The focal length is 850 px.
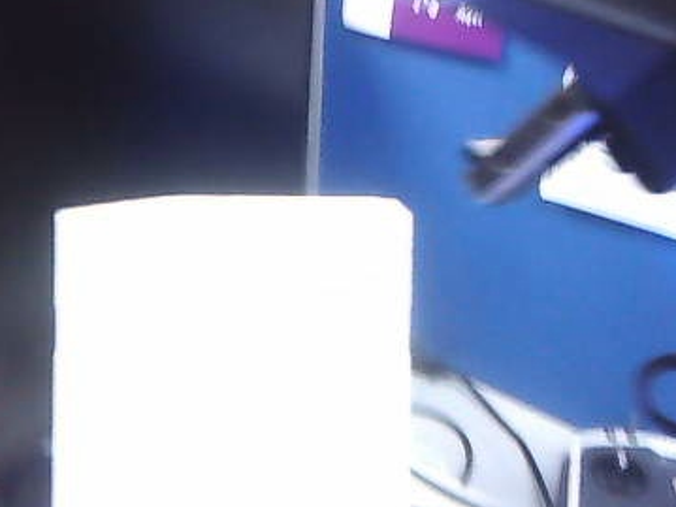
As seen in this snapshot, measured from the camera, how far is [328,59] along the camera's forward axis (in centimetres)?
85.7

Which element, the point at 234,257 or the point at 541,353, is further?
the point at 541,353

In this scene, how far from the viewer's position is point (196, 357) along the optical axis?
0.307ft

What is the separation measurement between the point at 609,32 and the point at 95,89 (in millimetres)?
387

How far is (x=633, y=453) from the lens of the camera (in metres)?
0.74

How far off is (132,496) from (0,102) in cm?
37.8

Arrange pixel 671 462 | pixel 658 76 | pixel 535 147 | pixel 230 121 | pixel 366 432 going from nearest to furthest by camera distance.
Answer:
pixel 366 432
pixel 658 76
pixel 535 147
pixel 230 121
pixel 671 462

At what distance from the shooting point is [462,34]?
750mm

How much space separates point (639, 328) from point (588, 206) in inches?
4.68

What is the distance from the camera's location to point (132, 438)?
92 millimetres

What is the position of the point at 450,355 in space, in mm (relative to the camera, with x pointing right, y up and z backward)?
(120, -107, -918)

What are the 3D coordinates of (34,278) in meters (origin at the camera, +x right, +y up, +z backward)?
(-0.172, -0.014, -0.490)

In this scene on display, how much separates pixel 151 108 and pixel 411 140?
1.230 ft

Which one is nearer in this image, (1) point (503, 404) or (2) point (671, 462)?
(2) point (671, 462)

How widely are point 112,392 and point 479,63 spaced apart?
0.70m

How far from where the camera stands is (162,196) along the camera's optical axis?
548 mm

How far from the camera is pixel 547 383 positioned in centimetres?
85.0

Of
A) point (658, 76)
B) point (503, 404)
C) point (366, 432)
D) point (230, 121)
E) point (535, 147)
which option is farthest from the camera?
point (503, 404)

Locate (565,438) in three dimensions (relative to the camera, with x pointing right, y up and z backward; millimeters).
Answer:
(215, -173, -829)

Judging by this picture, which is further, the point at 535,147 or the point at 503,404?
the point at 503,404

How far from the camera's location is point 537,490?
776mm

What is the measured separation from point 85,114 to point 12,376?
0.16 m

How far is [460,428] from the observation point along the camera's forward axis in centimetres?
84.6
